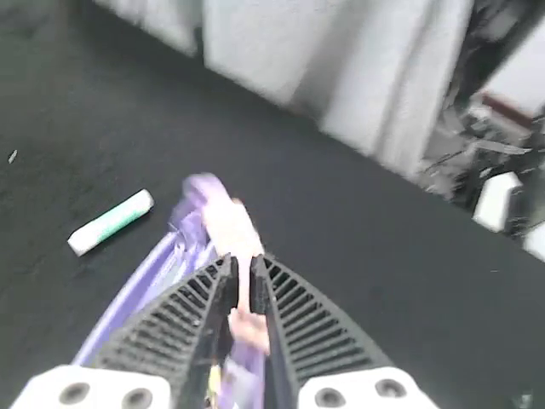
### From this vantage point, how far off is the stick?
Roughly 40.7 centimeters.

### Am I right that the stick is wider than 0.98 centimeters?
Yep.

